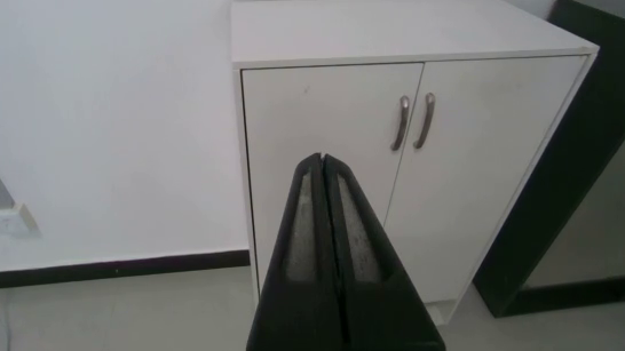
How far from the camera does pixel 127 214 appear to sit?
0.985 m

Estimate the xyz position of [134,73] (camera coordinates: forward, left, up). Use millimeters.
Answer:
(759, 369, 211)

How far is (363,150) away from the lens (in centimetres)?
61.2

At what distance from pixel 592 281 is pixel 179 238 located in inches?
47.52

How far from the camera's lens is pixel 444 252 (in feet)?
2.809

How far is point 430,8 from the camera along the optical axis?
0.708 m

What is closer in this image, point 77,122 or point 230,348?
point 77,122

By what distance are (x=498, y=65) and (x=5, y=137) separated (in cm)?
98.1

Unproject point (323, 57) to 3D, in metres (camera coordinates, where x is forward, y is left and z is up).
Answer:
(0.492, -0.013, 0.153)

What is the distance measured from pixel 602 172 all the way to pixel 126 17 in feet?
3.181

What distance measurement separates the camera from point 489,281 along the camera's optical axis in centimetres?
112.7

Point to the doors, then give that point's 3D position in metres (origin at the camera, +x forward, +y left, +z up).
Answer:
[327, 121], at (0.558, -0.022, 0.079)

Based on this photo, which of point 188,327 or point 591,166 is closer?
point 591,166

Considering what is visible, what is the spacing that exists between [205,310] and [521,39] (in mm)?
999

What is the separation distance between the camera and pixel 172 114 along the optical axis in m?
0.829

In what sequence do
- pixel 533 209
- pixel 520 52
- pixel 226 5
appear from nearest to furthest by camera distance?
pixel 520 52
pixel 226 5
pixel 533 209

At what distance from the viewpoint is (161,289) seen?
1108mm

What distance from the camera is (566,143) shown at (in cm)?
83.2
